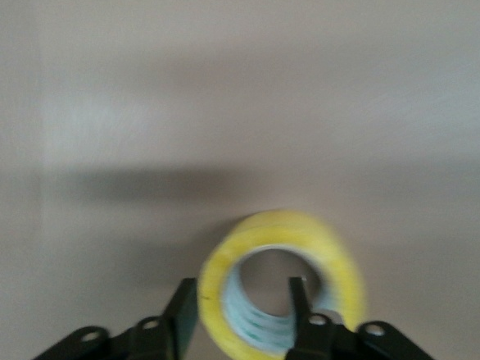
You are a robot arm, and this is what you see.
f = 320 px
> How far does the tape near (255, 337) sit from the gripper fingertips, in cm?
8.1 centimeters
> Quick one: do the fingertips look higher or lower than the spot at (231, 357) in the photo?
higher
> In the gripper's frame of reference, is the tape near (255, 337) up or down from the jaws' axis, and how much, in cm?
6.1 centimeters down
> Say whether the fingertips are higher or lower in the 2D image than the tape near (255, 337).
higher
